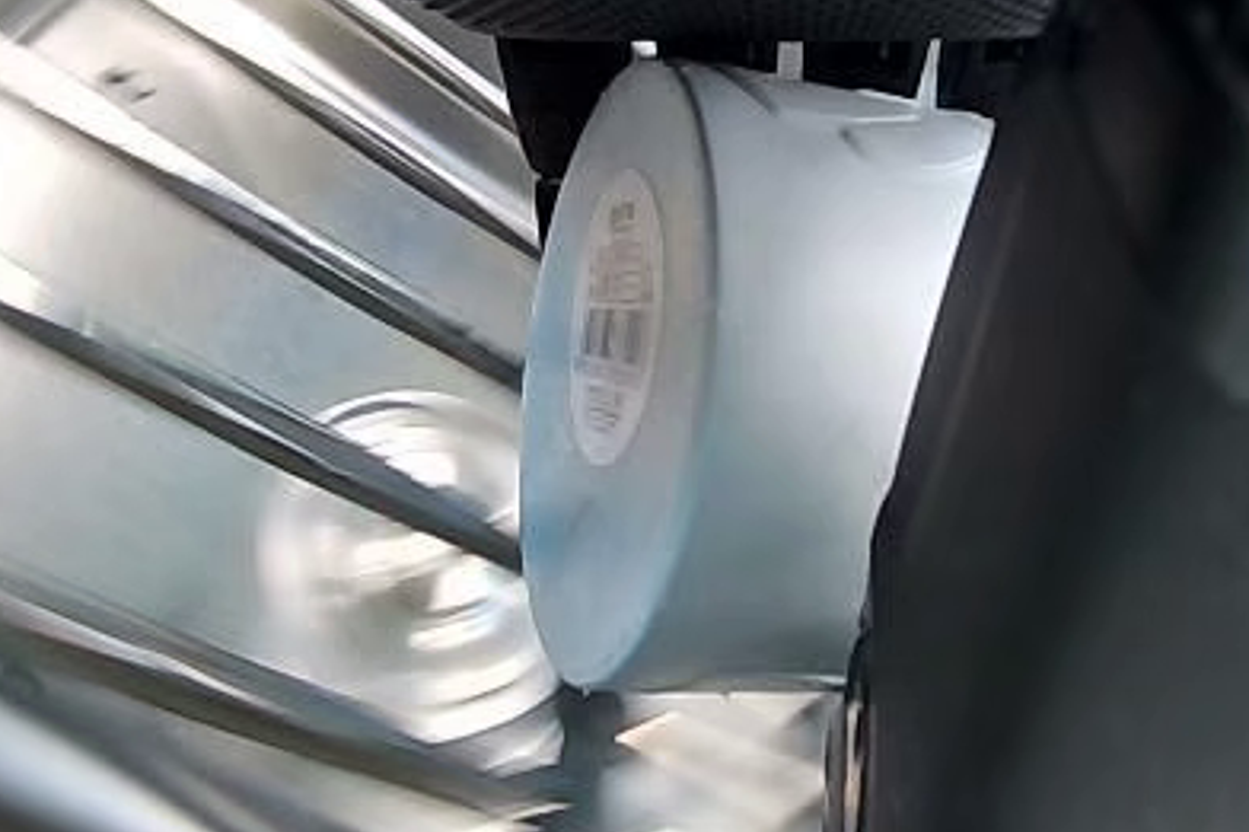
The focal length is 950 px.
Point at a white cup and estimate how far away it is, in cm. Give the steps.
Position in the image: (756, 231)
Edge pixels: (633, 686), (797, 83)
Apparent size = √((797 − 633)² + (686 − 83)²) = 625 px
Physical size ≈ 5.7 cm
Distance from the camera = focal length × physical size / apparent size = 950 × 5.7 / 625 = 8.7 cm
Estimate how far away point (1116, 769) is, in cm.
5.2
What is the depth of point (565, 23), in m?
0.082
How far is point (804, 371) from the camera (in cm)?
8.0
